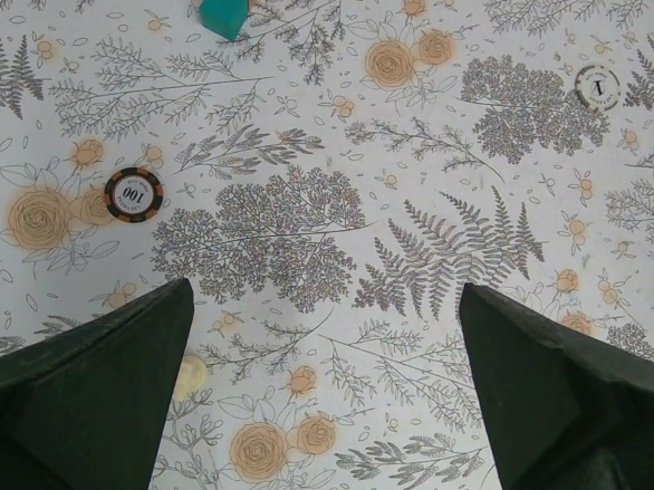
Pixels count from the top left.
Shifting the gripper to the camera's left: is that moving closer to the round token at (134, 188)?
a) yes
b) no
a) yes
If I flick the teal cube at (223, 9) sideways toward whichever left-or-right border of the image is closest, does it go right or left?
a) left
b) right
a) left
